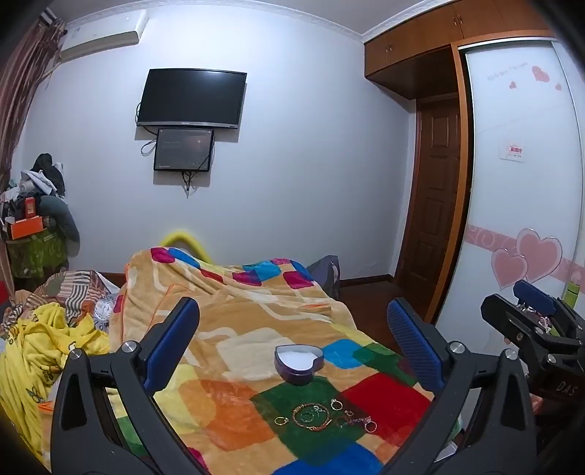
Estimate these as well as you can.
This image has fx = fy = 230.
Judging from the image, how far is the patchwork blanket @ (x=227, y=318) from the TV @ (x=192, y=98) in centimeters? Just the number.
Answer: 140
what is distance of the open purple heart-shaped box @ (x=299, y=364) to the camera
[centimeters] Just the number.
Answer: 37
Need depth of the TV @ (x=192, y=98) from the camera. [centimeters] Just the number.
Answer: 119
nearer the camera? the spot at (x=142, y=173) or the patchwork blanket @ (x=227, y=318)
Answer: patchwork blanket @ (x=227, y=318)
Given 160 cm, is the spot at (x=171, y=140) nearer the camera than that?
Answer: Yes.
